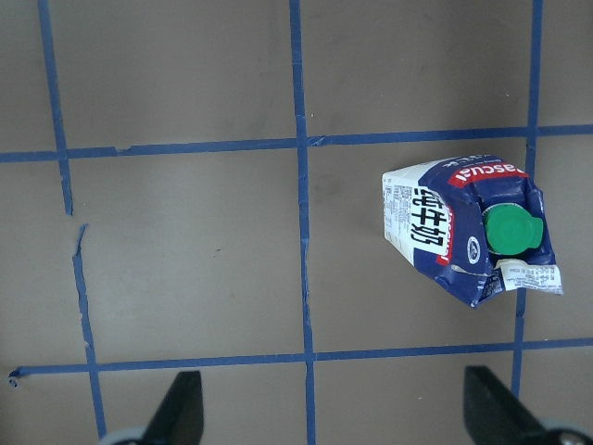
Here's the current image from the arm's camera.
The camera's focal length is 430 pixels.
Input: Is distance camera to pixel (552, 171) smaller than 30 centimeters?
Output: Nope.
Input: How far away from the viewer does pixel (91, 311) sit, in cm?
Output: About 47.7 centimeters.
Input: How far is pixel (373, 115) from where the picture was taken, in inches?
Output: About 17.3 inches.
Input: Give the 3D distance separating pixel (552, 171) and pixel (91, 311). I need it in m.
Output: About 0.521 meters.
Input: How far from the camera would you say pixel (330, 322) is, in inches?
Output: About 19.0 inches.
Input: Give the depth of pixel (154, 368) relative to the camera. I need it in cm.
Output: About 49.1 centimeters.
